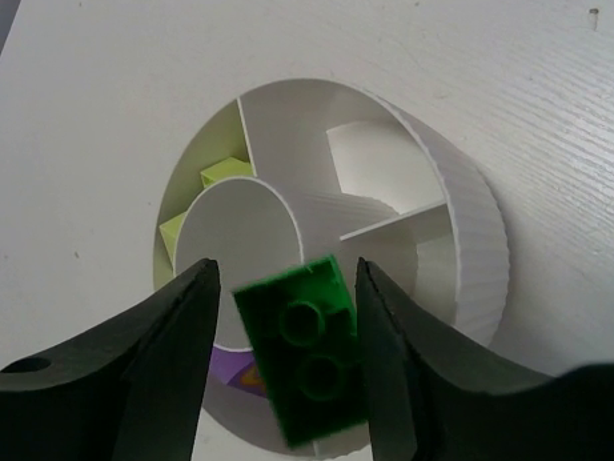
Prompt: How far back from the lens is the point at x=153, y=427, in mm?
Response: 90 mm

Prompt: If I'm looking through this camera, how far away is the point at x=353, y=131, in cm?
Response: 29.5 cm

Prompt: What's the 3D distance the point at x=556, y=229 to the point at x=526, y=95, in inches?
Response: 2.6 in

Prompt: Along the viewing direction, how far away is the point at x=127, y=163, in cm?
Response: 41.3 cm

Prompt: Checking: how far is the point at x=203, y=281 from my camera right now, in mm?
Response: 128 mm

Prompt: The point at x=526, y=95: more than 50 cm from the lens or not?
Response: no

